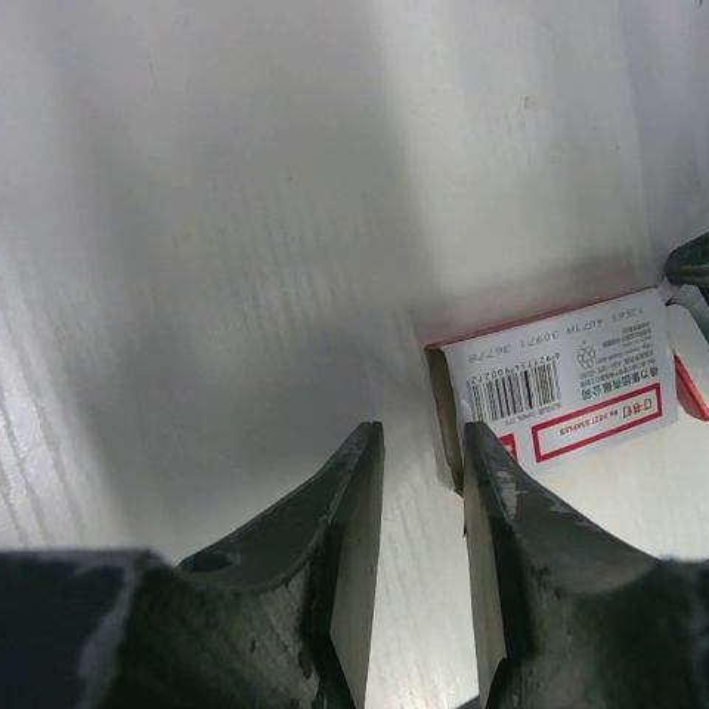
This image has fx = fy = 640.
Q1. What is the forward (approach-axis) distance from the jaw tips to the box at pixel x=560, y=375 (centimeters)?
A1. 1.8 centimeters

Q2. Determine if the box is positioned left of the end effector.
(a) Yes
(b) No
A2. b

